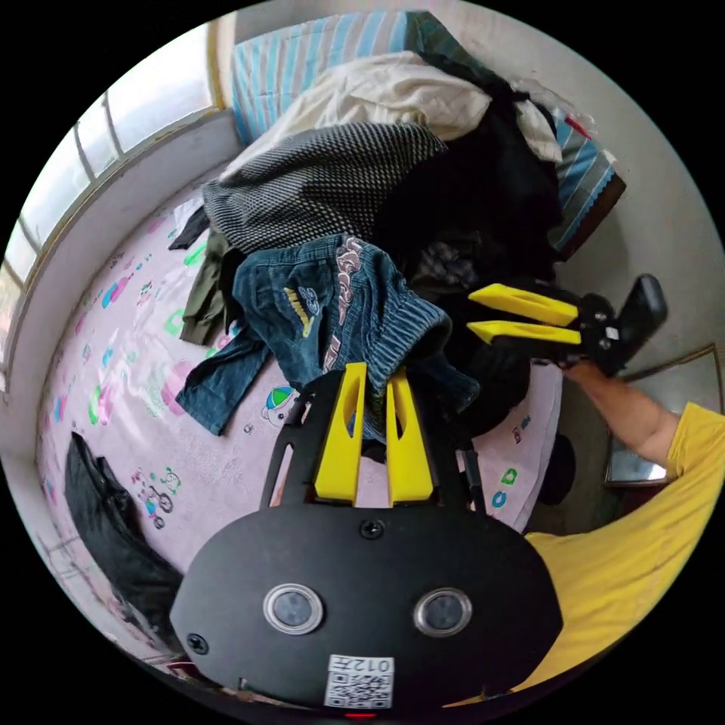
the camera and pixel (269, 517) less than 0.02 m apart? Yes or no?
No.
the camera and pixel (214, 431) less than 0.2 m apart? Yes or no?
No.
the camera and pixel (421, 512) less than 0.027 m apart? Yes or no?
No.
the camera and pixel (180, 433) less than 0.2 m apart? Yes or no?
No.
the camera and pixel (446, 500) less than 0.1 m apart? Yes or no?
Yes.
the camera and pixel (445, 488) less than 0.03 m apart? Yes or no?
No.
